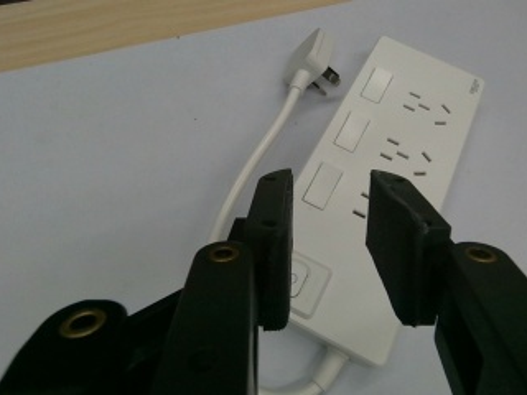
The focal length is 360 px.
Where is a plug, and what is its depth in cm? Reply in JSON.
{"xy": [307, 66], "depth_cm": 24.5}
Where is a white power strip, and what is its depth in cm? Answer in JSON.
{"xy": [397, 130], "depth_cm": 23.6}
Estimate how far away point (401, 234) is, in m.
0.09
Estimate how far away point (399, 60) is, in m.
0.26
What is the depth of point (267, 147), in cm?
21.5
